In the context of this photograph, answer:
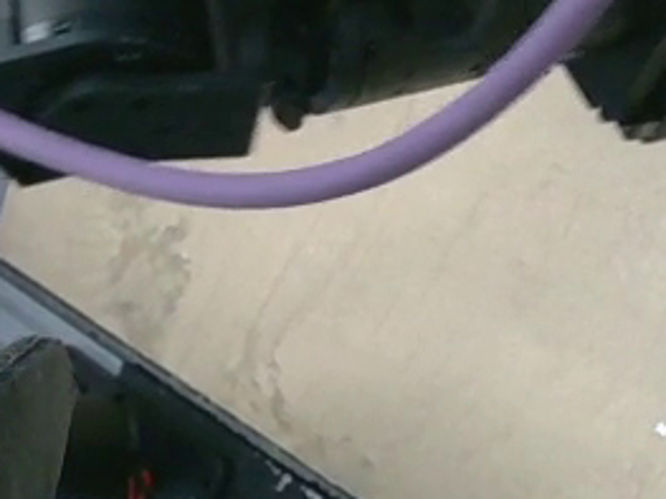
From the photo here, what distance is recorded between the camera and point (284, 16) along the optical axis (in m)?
0.265

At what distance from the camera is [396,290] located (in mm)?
544

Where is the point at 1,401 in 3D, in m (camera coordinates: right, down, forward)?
(-0.038, 0.017, 0.128)

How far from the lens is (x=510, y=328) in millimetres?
489

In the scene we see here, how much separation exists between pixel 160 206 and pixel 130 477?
0.554 ft

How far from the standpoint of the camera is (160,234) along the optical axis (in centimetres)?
69.6

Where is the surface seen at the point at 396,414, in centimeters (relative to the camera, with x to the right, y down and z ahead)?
(3.2, 8.0, 53.2)

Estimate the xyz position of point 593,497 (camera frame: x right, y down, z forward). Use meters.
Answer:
(0.108, 0.102, 0.446)

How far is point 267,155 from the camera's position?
25.06 inches

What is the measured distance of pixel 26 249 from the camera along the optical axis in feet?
2.682

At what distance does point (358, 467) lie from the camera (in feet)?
1.791

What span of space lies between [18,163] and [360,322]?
0.291 metres

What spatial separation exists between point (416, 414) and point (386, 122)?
0.492 ft

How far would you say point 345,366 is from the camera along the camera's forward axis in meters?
0.562

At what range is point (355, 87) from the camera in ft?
0.936
